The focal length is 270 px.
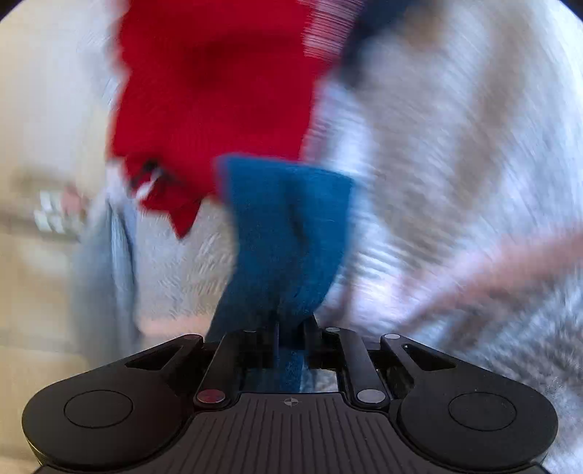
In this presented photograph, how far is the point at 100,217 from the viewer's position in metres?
0.40

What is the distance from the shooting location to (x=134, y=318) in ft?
1.22

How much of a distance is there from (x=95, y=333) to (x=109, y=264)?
141mm

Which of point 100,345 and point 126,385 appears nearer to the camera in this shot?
point 126,385

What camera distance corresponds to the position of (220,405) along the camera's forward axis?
52mm

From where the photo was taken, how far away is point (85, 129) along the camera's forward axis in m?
0.66

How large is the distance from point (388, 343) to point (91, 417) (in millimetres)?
87

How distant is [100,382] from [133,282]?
1.278ft

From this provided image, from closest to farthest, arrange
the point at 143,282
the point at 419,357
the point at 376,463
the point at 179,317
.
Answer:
the point at 376,463 < the point at 419,357 < the point at 179,317 < the point at 143,282

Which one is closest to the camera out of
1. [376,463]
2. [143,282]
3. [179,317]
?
[376,463]

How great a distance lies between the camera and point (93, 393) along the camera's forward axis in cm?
4.5

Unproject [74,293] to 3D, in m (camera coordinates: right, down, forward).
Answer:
(-0.428, 0.084, 0.394)

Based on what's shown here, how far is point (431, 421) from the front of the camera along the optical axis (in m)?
0.04

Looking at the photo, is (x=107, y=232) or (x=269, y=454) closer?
(x=269, y=454)

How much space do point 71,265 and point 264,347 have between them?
52.7 centimetres

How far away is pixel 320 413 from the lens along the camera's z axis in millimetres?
50

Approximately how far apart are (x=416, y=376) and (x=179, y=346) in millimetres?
72

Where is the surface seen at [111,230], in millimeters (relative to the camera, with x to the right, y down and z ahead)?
(-340, -38, 419)

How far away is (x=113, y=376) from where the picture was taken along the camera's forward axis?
0.05 meters

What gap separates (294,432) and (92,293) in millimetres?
518

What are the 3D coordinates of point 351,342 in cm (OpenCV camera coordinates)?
(1.9, 3.1, 8.6)

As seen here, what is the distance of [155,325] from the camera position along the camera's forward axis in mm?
302

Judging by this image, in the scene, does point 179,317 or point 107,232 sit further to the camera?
point 107,232
